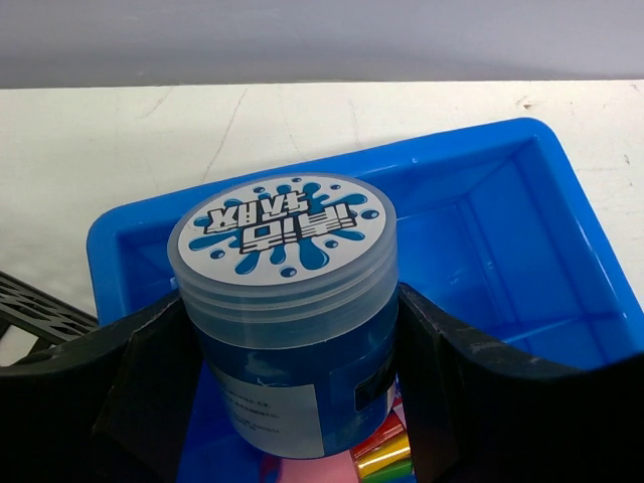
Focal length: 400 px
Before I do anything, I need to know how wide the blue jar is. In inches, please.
Roughly 2.0 in.

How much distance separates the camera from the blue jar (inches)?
Roughly 3.4 in.

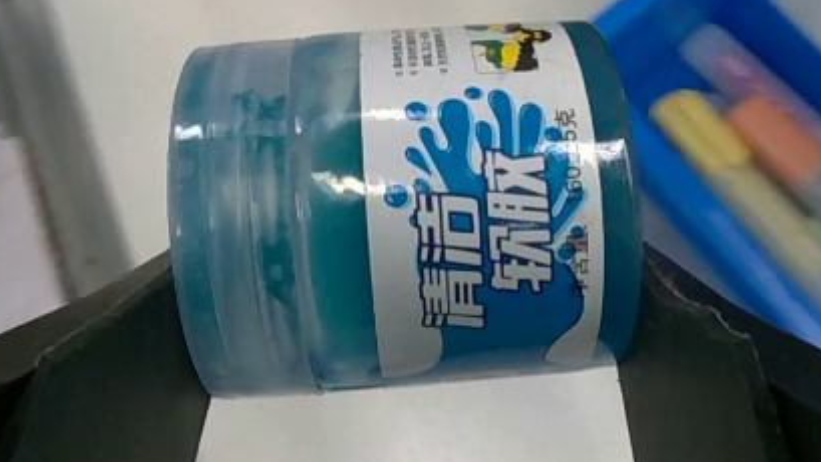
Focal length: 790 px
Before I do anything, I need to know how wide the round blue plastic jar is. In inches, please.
Roughly 2.7 in.

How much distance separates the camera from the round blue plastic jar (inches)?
Roughly 4.5 in.

